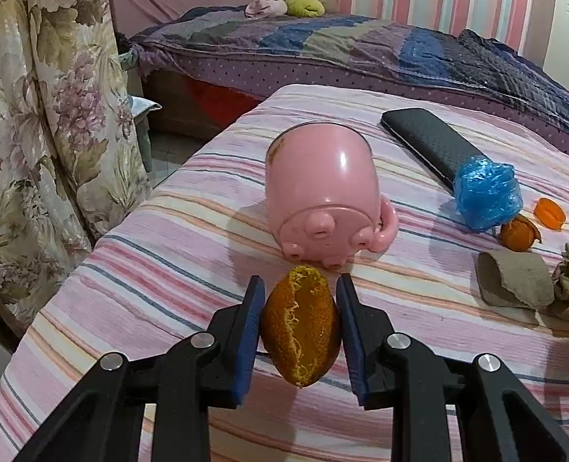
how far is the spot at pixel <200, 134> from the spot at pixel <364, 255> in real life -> 1162 mm.
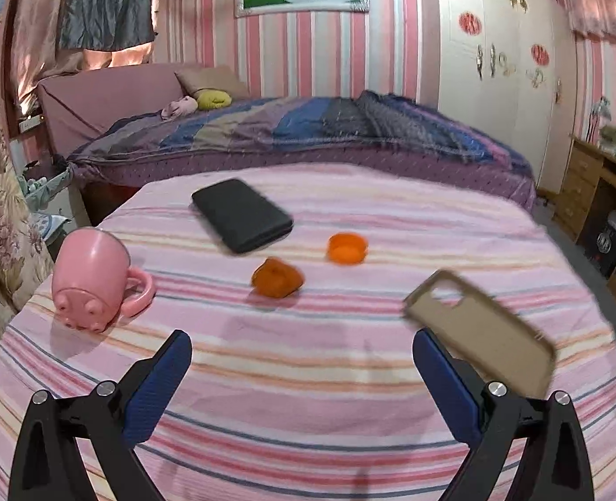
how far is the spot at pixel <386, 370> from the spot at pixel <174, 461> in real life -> 149 mm.
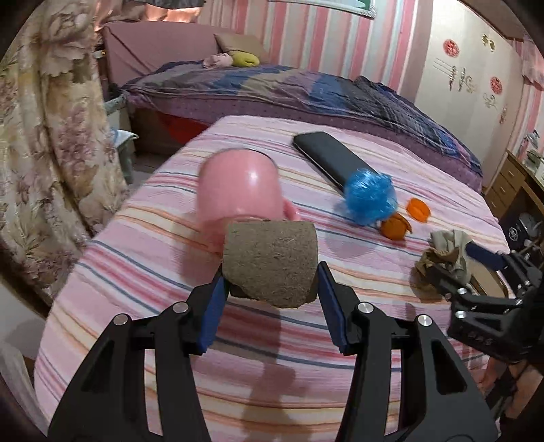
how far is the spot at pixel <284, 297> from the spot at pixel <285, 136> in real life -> 312 mm.
